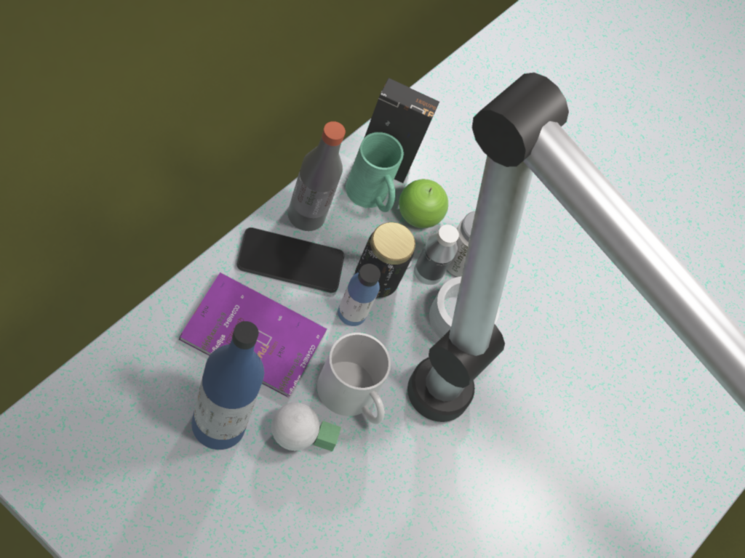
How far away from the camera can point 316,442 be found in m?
1.799

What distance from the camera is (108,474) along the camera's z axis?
5.663ft

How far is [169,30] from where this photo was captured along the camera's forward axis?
322.4 cm

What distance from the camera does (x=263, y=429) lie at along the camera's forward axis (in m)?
1.805

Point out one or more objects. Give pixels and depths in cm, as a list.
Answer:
- jar (388, 255): 184.3 cm

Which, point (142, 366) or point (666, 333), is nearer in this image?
point (142, 366)

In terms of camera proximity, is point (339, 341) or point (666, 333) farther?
point (666, 333)

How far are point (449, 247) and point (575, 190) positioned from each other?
544 mm

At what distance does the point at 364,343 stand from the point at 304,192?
0.246m

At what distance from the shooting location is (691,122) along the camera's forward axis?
2.244 meters

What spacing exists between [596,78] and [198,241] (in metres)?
1.100

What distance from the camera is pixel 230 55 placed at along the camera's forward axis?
3227 mm

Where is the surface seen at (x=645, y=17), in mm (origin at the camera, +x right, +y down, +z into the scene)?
(499, -478, 2339)

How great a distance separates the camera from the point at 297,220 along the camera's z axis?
195.4 cm

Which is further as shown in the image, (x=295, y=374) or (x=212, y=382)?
(x=295, y=374)

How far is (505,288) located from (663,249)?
0.649 m

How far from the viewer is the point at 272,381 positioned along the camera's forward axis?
1.829m

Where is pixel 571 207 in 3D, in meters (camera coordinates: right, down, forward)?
(0.213, -0.077, 1.370)
